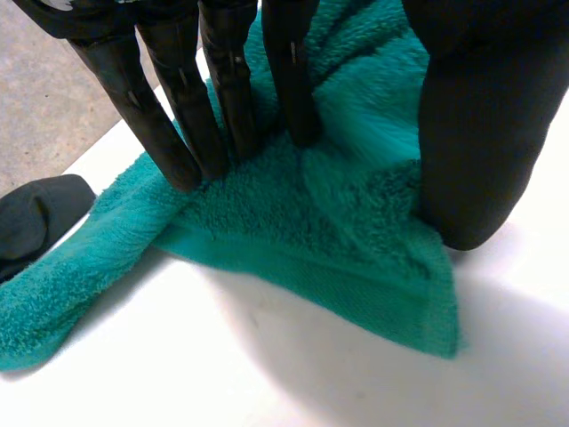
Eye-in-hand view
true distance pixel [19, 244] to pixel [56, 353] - 14.9 cm
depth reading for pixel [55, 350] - 18.2 cm
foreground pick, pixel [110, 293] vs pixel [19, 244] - Pixel [110, 293]
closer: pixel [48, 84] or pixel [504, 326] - Pixel [504, 326]
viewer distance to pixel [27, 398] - 17.2 cm
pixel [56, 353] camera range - 18.0 cm
